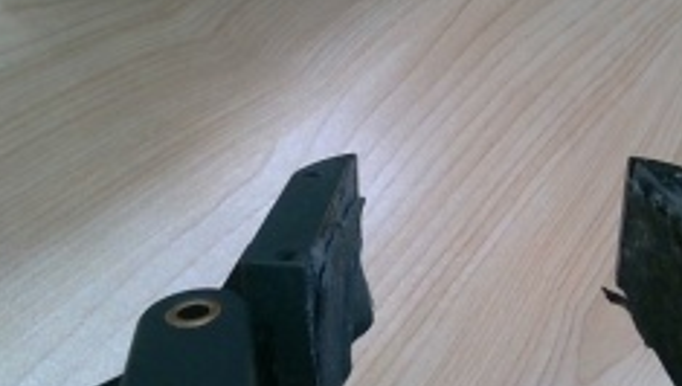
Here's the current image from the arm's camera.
From this vantage point, how far off is pixel (410, 265)? A rough figure will do.
Answer:
Roughly 21 cm.
Estimate the camera's range to pixel (285, 236). A rough figure will do.
Answer:
Roughly 8 cm.
Find the distance between pixel (637, 265) and the camera. A rough figure will do.
Answer:
Roughly 9 cm.
Estimate depth: pixel (274, 158). A rough figure will do.
Answer:
Roughly 22 cm.
Estimate how far pixel (558, 59) lies from pixel (190, 117) in the physical scene. A rough figure will do.
Answer:
Roughly 16 cm.
